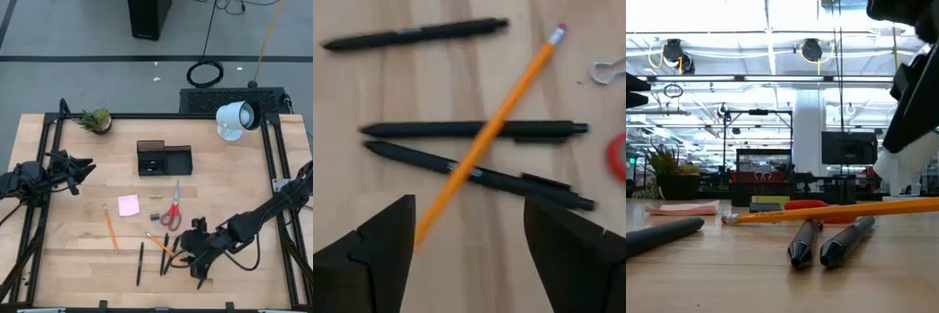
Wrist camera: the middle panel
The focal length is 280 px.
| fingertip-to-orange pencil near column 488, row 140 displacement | right 0.7 inches, up 0.3 inches and forward 2.5 inches |
